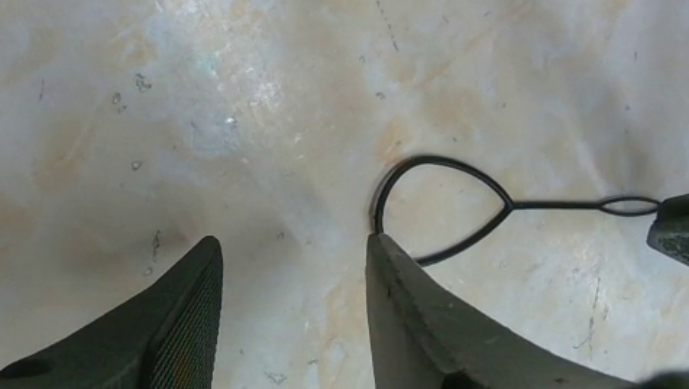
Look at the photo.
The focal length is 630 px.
Between the spot at (45, 288) and the spot at (141, 379), which is at greater depth? My answer is the spot at (45, 288).
What's the z-distance of the spot at (650, 214) from the camera? In meters, please. Roughly is fine. Close to 0.25 m.
How far is the spot at (20, 206) from where the picture was taken? In meters, please. Roughly is fine. 0.13 m or so.
Which would the camera see as farther away: the spot at (282, 156) or the spot at (149, 62)? The spot at (282, 156) sits farther back.
Can you estimate how far the spot at (20, 206) is from the spot at (650, 214)? In meters, please. Roughly is fine. Straight line: 0.22 m.
